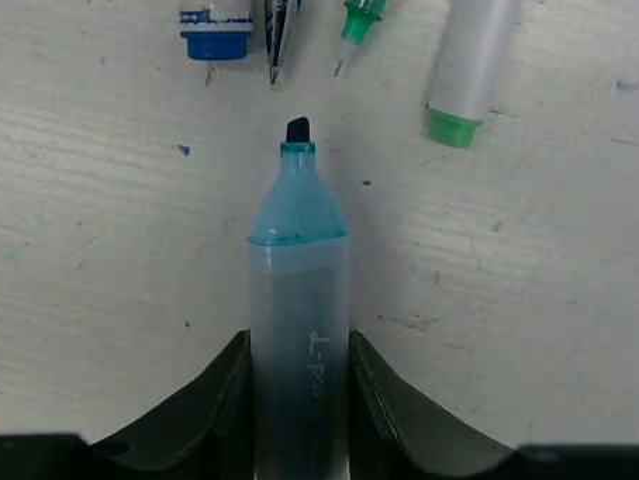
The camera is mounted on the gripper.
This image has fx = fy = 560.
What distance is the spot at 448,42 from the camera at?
I'd estimate 121mm.

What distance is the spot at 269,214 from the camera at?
I'd estimate 119mm.

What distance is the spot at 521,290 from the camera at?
I'd estimate 144mm.

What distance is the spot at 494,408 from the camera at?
I'd estimate 156mm.

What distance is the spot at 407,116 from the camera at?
I'd estimate 130mm.

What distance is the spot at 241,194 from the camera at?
I'd estimate 137mm.

